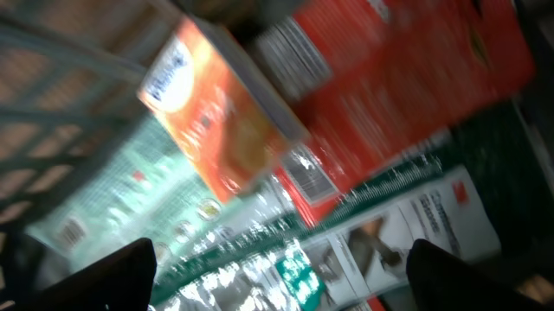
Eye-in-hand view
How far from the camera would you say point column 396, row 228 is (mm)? approximately 172 millimetres
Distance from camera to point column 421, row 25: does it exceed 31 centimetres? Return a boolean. false
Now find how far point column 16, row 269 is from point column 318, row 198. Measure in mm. approximately 214 millimetres
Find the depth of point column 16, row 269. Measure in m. approximately 0.193 metres
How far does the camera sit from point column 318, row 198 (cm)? approximately 15.9 centimetres
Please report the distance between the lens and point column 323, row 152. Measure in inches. approximately 5.8 inches
